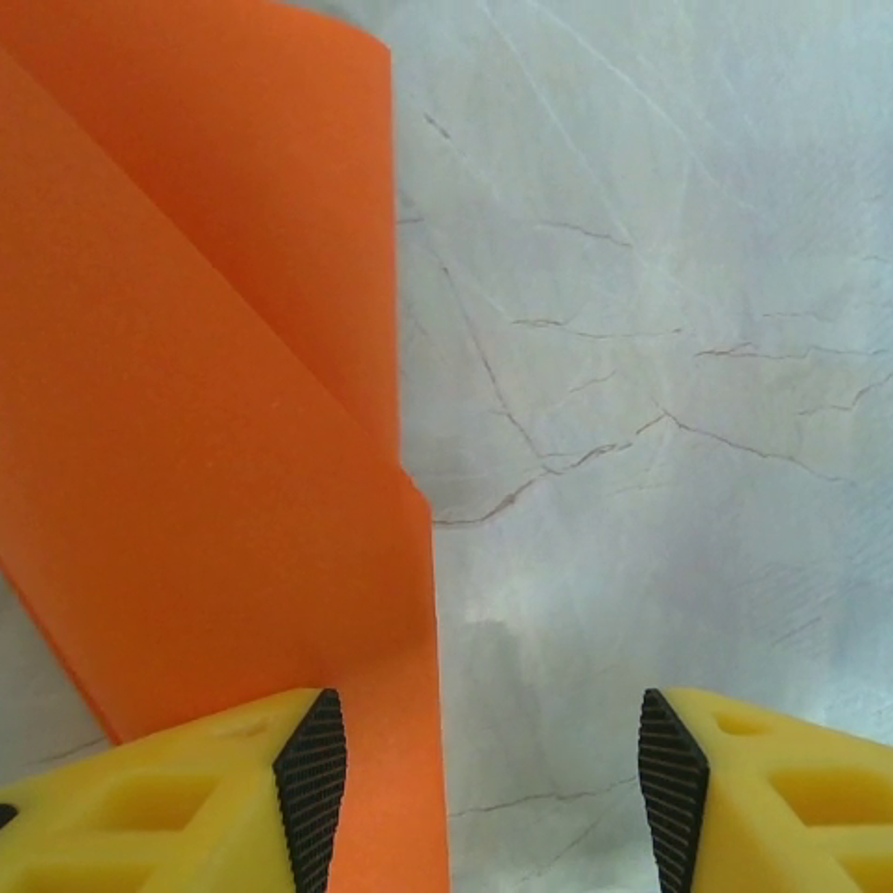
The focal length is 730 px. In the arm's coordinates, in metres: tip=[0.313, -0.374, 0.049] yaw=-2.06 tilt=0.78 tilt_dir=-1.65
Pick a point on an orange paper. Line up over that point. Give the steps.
Orange paper: pixel (153, 426)
Going straight down, the gripper lands at: (374, 658)
Gap right in the image: about -0.028 m
Gap up in the image: about 0.038 m
Image right, in the arm's axes = (cos(yaw), sin(yaw)) = (cos(-2.06), sin(-2.06)) = (-0.470, -0.883)
Image up, in the arm's axes = (-sin(yaw), cos(yaw)) = (0.883, -0.470)
Move = gap right * image right + gap up * image up = -0.028 * (-0.470, -0.883) + 0.038 * (0.883, -0.470) = (0.047, 0.007) m
Goal = tip + move = (0.313, -0.374) + (0.047, 0.007) = (0.360, -0.367) m
Distance to move = sqrt(0.047^2 + 0.007^2) = 0.048 m
Lined up already (within 0.02 m)? 0.048 >= 0.02, so no
